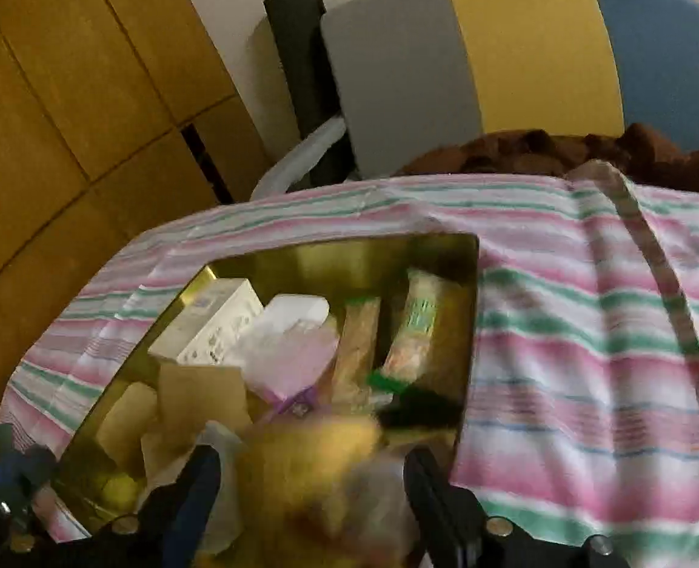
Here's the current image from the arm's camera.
**depth of point (304, 92)
Roughly is fine. Say it as you would aloud.**
One hundred seven centimetres.

**Between point (516, 204) and point (125, 213), how far is it? Roughly is fine. Say it as you would aloud.**
Ninety-six centimetres.

**does the camera sit more than 200 centimetres from point (125, 213)**
No.

**Need depth of point (516, 204) from the camera. Roughly is fine. Say it as you would aloud.**
Thirty-eight centimetres.

**Quick one: depth of point (167, 150)? Roughly is fine. Say it as you would aloud.**
One hundred three centimetres.

